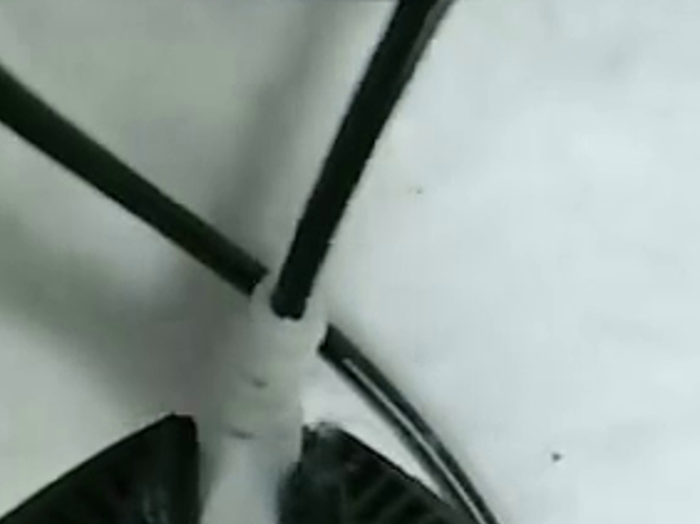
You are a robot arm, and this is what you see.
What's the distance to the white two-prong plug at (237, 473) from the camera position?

121 millimeters

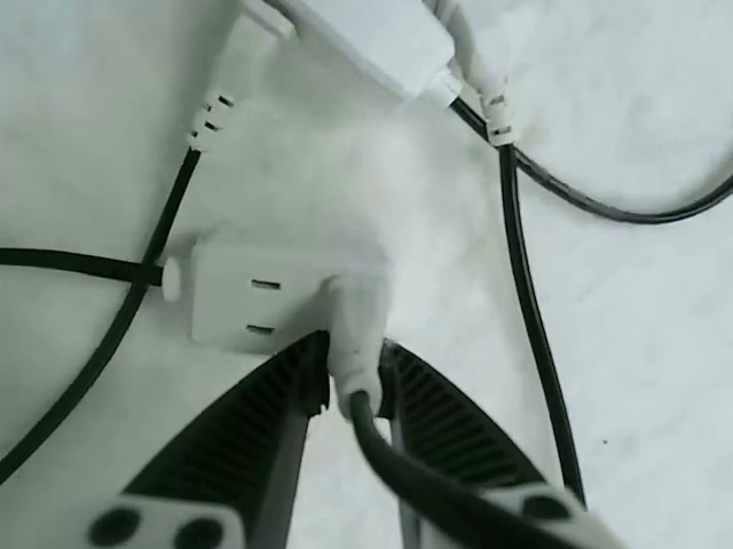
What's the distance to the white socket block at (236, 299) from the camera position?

128 millimeters

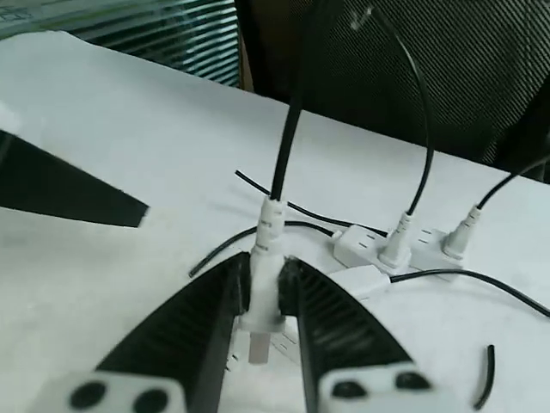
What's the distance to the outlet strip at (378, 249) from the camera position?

272 millimeters

